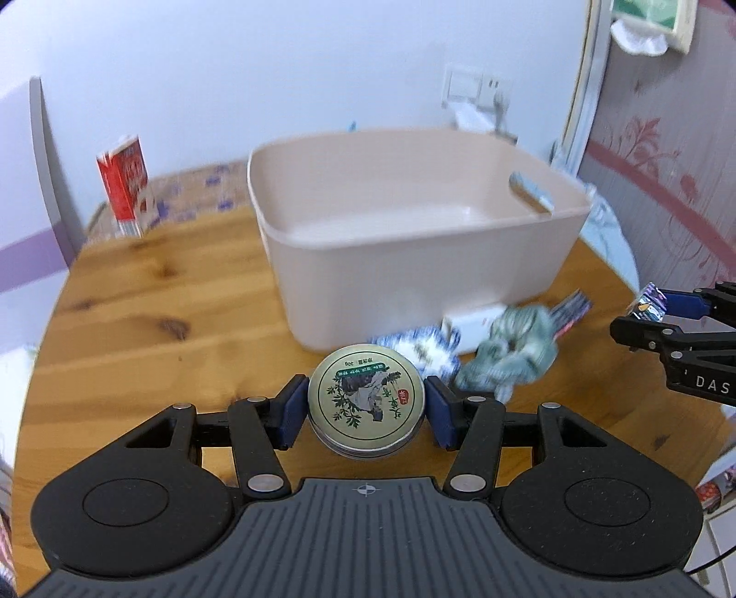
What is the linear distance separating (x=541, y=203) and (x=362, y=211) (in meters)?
0.208

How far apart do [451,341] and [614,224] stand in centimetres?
64.6

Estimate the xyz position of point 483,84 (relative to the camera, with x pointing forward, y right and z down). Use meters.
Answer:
(0.585, 0.241, -0.456)

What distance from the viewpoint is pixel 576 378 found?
0.262 meters

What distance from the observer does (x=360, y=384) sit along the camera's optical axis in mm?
133

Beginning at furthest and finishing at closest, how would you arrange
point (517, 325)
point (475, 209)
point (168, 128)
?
point (168, 128), point (475, 209), point (517, 325)

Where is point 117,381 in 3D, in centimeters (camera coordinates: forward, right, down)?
(23.8, -22.2, 7.0)

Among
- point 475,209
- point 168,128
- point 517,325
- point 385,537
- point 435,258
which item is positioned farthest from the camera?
point 168,128

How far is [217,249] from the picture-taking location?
1.209 feet

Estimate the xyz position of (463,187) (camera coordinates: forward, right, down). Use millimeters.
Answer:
(416, 124, -148)

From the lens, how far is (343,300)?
0.722 feet

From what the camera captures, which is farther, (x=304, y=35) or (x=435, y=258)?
(x=304, y=35)

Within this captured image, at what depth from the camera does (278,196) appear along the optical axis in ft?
1.132

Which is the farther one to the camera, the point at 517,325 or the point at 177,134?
the point at 177,134

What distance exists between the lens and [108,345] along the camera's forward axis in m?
0.263

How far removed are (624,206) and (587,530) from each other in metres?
0.870

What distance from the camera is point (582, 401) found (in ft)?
0.804

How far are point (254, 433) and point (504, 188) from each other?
40.0cm

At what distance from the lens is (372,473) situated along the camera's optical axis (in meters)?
0.207

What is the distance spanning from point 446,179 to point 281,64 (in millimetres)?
359

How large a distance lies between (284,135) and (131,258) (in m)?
0.358

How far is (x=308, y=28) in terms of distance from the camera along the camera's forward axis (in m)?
0.437

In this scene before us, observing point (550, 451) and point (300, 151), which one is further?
point (300, 151)
